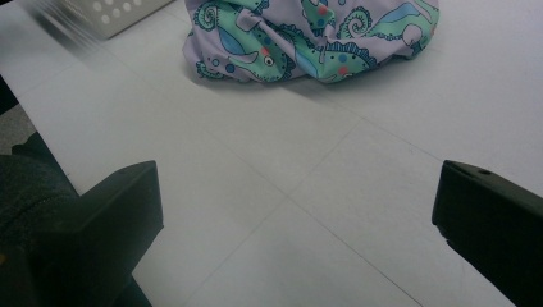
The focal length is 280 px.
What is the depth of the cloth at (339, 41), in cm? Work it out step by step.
True size: about 22.8 cm
Opposite edges: (186, 41), (429, 41)
Apparent size = 429 - 186 = 243 px
Depth = focal length * true size / apparent size = 280 * 22.8 / 243 = 26.3 cm
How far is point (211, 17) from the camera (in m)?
0.261
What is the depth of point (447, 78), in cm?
24.1
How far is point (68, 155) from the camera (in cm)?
24.7
